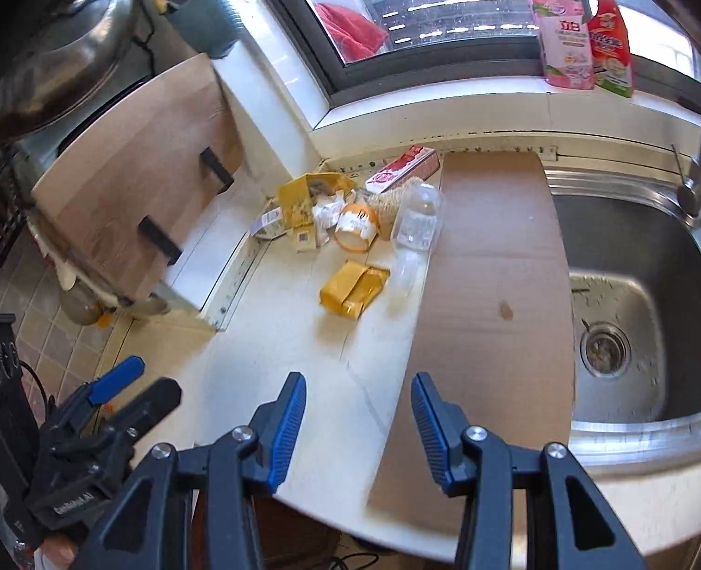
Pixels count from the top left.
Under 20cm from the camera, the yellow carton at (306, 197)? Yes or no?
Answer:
no
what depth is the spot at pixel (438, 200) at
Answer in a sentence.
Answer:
I'd say 33.3cm.
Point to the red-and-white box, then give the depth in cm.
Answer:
(403, 168), 41.6cm
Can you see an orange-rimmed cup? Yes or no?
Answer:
yes
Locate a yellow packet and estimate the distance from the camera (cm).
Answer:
(354, 290), 33.2cm
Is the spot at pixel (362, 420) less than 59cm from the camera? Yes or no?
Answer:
yes
